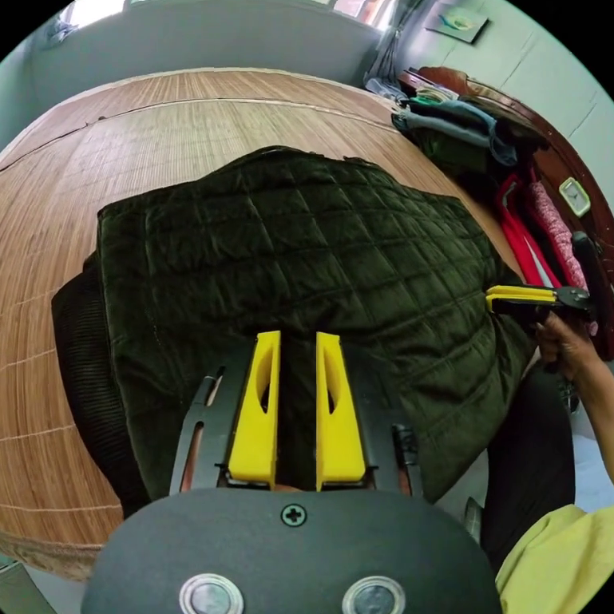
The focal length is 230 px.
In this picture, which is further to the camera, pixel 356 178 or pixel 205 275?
pixel 356 178

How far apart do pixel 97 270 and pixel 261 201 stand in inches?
6.56

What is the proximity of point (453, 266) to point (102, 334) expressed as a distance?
384 millimetres

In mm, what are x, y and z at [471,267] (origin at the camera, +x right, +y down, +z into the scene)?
(252, -69, 297)

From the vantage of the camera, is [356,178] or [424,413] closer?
[424,413]

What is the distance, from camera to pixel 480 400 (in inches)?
6.83

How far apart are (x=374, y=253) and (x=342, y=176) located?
0.13 metres

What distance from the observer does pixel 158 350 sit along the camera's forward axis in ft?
0.39

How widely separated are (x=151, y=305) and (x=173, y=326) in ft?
0.08

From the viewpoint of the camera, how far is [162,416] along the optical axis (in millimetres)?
98

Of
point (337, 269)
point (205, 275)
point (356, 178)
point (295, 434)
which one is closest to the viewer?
point (295, 434)

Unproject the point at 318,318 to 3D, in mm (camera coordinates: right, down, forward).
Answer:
(9, 8, 169)

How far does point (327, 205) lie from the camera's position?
0.791 feet

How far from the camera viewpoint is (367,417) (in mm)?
74

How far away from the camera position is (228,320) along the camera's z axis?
0.483 ft

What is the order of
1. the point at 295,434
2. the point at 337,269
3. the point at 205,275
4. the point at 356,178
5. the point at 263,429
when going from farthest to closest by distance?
1. the point at 356,178
2. the point at 337,269
3. the point at 205,275
4. the point at 295,434
5. the point at 263,429

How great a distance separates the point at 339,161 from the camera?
0.30 meters

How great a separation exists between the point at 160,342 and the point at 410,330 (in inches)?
7.70

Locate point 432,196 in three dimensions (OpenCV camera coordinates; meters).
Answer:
(0.251, -0.229, 0.393)

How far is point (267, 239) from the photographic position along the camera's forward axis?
0.20 meters

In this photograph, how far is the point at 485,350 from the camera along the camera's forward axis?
21.3cm

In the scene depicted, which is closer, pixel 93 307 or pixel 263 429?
pixel 263 429
